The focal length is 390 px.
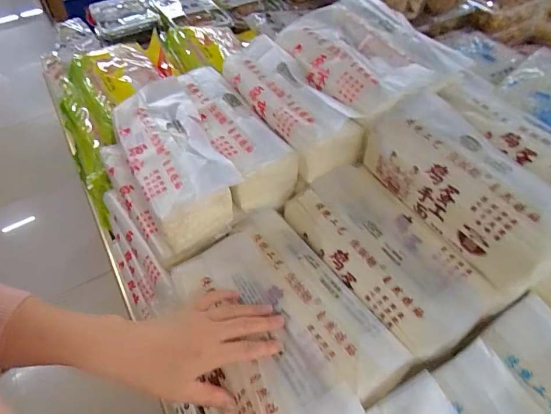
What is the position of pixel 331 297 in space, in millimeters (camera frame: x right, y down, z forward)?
(61, 98, 419)

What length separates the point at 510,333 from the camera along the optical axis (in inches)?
15.18

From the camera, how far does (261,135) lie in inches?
19.89

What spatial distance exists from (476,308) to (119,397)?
1286mm

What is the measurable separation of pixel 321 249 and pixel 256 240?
81 mm

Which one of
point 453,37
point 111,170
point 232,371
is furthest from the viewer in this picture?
point 453,37

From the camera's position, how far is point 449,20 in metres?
0.900

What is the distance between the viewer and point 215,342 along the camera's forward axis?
0.362m

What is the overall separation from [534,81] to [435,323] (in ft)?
1.598

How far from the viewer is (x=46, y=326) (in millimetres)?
335

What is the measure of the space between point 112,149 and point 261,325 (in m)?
0.384

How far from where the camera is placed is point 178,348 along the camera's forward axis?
0.352m

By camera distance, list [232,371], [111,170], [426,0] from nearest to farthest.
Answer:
[232,371] → [111,170] → [426,0]

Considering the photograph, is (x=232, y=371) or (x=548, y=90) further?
(x=548, y=90)

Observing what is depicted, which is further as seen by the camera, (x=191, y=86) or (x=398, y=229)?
(x=191, y=86)

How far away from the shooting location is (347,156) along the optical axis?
1.718ft

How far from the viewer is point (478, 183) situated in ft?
1.348

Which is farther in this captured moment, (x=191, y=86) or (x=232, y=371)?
(x=191, y=86)

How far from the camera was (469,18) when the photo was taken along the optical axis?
914 millimetres

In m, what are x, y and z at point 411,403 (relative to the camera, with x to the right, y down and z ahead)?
(0.124, 0.179, 0.353)

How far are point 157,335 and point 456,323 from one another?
297 mm

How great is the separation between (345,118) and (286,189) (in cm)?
12.1

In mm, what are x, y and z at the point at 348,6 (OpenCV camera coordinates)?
(122, -333, 645)
